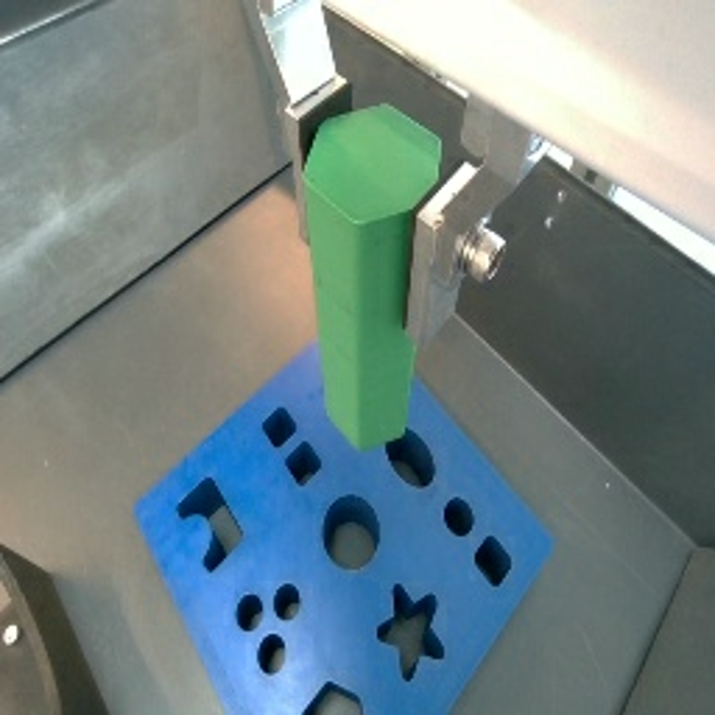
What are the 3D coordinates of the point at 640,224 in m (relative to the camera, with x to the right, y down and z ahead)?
(0.195, -0.067, 0.289)

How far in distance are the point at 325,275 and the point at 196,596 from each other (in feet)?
0.803

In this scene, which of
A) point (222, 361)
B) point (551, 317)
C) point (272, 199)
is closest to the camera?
point (551, 317)

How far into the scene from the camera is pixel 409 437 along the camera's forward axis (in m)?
0.371

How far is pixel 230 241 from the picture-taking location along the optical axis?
522 mm

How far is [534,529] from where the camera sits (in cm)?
32.7

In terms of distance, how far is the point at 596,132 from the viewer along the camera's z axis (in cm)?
7.1

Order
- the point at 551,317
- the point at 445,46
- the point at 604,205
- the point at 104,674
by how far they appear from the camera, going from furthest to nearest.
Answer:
the point at 551,317
the point at 104,674
the point at 604,205
the point at 445,46

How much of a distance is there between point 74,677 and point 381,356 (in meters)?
0.302

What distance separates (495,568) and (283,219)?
377mm

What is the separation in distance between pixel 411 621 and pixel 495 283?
237mm

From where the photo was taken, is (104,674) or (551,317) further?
(551,317)

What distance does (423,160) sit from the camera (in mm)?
120

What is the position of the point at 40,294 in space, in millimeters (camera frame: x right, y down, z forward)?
(-333, -51, 465)

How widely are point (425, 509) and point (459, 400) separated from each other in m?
0.124

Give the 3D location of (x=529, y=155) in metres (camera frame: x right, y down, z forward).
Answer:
(0.041, -0.035, 0.098)

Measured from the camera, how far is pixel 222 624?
0.973ft

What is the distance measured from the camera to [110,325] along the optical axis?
0.463 metres

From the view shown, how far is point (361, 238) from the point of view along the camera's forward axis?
0.370ft

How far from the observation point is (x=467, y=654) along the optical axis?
291 millimetres

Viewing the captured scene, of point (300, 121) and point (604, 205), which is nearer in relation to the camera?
point (300, 121)

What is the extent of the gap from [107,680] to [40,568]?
3.54 inches
